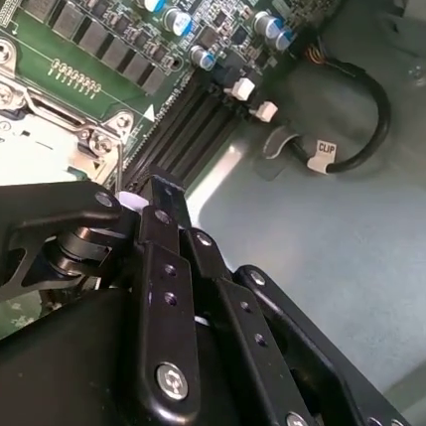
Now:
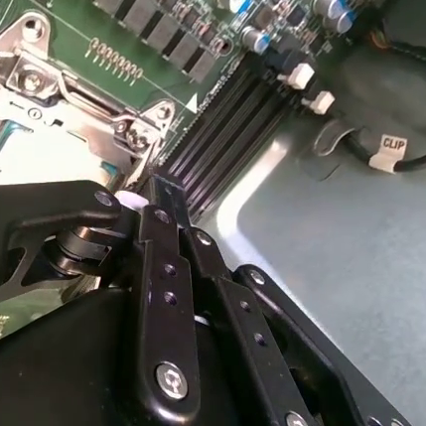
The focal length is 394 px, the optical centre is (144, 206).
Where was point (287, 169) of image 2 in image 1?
[242, 171]
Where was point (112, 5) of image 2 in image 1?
[69, 31]
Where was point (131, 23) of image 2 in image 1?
[86, 46]
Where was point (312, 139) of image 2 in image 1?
[262, 143]
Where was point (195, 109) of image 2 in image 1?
[152, 118]
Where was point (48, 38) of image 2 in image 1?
[14, 59]
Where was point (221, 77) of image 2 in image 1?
[175, 90]
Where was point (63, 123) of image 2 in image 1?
[30, 134]
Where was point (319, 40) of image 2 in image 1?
[263, 56]
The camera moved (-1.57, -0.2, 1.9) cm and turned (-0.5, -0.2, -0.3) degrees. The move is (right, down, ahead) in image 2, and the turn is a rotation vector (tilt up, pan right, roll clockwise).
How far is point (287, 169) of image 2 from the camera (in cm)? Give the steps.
Match in image 1: (242, 171)
Lens distortion: small
Corrected for the turn = (242, 171) rotated by (0.5, 0.2, 0.3) degrees = (244, 168)
Disparity in x = 244 - 287 = -43 px
Pixels from centre = 244 - 144 = 100 px
Depth = (focal length * move right - pixels from centre * move ahead) / disparity = (394 * (-1.57) - 100 * 1.9) / (-43) = (-618.58 - 190) / (-43) = -808.58 / (-43) = 18.8 cm
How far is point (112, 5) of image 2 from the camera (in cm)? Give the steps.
Match in image 1: (69, 31)
Lens distortion: small
Corrected for the turn = (69, 31) rotated by (0.5, 0.2, 0.3) degrees = (71, 27)
Disparity in x = 71 - 112 = -41 px
Pixels from centre = 71 - 144 = -73 px
Depth = (focal length * move right - pixels from centre * move ahead) / disparity = (394 * (-1.57) - (-73) * 1.9) / (-41) = (-618.58 - (-138.7)) / (-41) = -479.88 / (-41) = 11.7 cm
